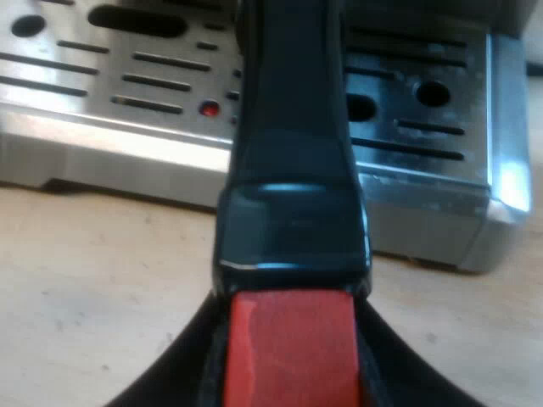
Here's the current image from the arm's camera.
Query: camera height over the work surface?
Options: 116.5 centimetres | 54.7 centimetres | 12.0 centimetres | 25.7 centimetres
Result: 25.7 centimetres
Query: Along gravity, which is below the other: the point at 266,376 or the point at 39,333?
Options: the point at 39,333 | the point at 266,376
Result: the point at 39,333
